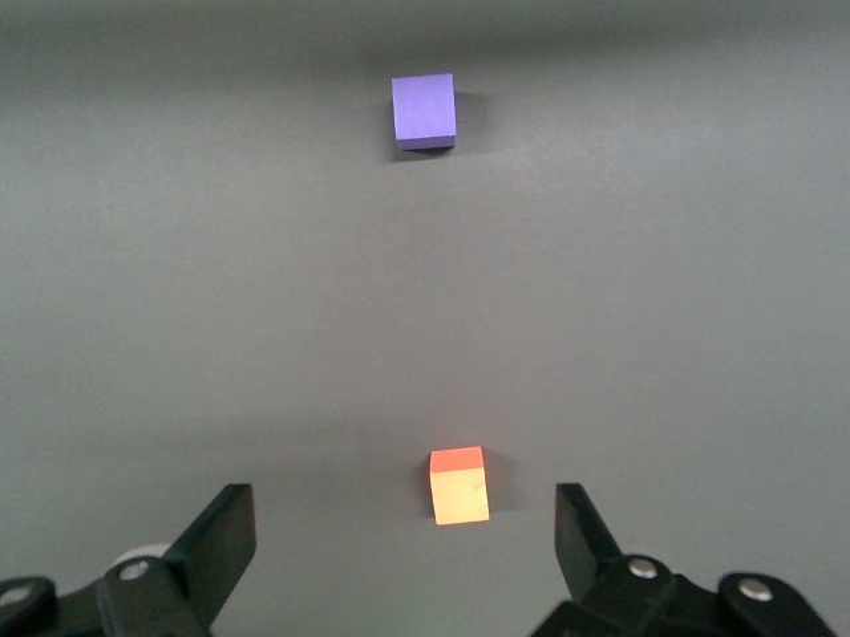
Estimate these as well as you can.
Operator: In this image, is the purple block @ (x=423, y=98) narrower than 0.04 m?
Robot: nope
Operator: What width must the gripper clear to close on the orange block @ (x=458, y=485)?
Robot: 0.059 m
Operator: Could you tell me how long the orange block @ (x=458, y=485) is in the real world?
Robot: 0.083 m
